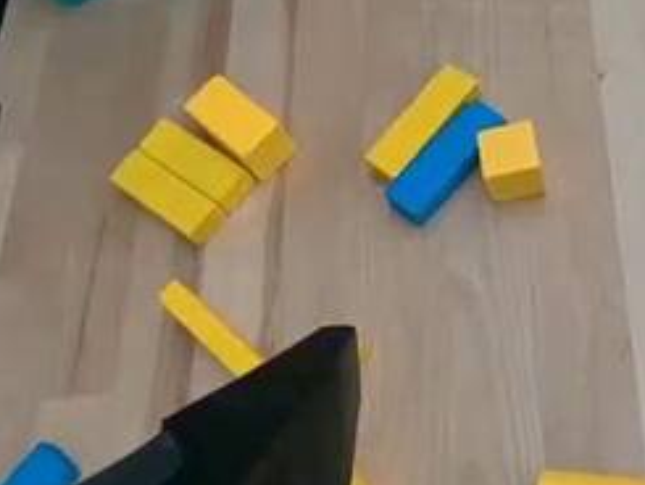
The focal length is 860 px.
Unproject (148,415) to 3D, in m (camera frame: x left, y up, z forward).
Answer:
(0.089, -0.091, 0.477)

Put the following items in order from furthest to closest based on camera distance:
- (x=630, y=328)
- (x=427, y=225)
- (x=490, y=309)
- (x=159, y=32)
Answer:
(x=159, y=32), (x=427, y=225), (x=490, y=309), (x=630, y=328)

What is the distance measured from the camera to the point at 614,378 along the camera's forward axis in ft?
1.30

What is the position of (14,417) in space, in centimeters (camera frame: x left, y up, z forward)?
(16.6, -9.6, 50.6)

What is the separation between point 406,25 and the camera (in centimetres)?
52.6

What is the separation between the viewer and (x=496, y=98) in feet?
1.58

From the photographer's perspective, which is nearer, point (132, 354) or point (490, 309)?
point (490, 309)

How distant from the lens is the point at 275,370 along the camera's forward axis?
0.09 metres

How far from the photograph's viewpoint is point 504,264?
439mm

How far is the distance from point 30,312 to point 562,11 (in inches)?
14.19

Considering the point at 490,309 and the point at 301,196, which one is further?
the point at 301,196

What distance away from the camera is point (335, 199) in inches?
19.38

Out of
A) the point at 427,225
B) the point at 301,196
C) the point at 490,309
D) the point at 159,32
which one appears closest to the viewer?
the point at 490,309

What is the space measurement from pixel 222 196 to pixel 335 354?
0.41 metres

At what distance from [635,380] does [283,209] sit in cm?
22.0

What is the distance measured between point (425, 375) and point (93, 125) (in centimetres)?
28.7

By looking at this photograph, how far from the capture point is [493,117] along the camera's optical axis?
46.5 centimetres

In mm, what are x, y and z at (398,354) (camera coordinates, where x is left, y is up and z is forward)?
(-41, -57, 440)

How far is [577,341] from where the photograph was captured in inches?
16.08

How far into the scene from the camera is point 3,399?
1.685ft

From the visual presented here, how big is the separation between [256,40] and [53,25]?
163 mm

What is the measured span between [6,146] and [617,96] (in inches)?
15.58

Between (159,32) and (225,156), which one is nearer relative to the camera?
(225,156)
